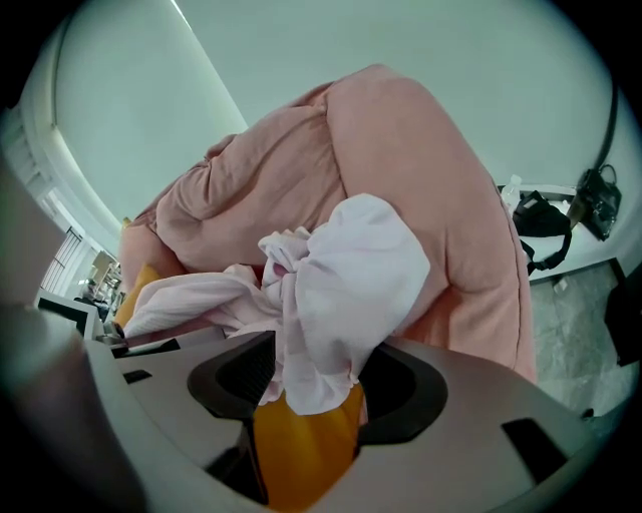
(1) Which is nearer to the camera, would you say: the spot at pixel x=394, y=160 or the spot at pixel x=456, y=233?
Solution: In this photo, of the spot at pixel x=394, y=160 and the spot at pixel x=456, y=233, the one closer to the camera is the spot at pixel x=456, y=233.
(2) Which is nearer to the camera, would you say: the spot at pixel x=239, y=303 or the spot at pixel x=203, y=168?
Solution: In this photo, of the spot at pixel x=239, y=303 and the spot at pixel x=203, y=168, the one closer to the camera is the spot at pixel x=239, y=303.
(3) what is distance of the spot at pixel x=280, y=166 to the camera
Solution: Looking through the camera, the spot at pixel x=280, y=166 is about 18.3 centimeters away.
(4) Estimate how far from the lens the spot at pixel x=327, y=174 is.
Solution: The distance between the lens and the spot at pixel x=327, y=174 is 20.3 centimeters.
